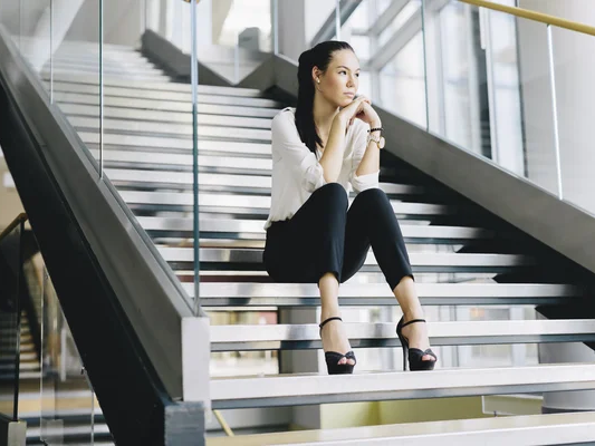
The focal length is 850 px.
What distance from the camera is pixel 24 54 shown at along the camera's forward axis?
11.3 feet

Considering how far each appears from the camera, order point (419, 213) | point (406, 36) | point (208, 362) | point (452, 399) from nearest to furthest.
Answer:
point (208, 362) < point (419, 213) < point (406, 36) < point (452, 399)

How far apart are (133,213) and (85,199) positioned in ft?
1.03

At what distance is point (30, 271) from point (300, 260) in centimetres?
203

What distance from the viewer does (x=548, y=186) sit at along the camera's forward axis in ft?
9.68

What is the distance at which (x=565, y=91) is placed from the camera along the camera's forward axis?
310 centimetres

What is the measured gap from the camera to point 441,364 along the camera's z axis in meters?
7.24

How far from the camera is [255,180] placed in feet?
10.9

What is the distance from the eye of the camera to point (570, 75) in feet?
9.95

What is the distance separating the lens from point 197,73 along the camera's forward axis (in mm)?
1639

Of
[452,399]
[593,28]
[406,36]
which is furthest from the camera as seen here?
[452,399]

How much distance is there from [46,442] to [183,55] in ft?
8.35

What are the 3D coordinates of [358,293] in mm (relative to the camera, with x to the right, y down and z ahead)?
(177, 205, 2441)

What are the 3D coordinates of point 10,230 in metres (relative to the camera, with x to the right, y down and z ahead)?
(-1.36, 0.03, 4.03)

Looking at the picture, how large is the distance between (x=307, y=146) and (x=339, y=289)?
0.42 meters

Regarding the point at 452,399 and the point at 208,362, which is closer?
the point at 208,362

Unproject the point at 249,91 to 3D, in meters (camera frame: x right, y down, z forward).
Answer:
(-0.27, -0.75, 4.81)

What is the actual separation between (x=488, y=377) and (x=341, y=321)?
1.15 ft

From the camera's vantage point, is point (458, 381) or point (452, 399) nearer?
point (458, 381)

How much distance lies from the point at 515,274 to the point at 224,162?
45.2 inches

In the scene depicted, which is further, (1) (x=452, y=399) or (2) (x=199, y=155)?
(1) (x=452, y=399)

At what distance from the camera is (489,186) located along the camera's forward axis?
3.18 m

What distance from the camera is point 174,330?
1502mm
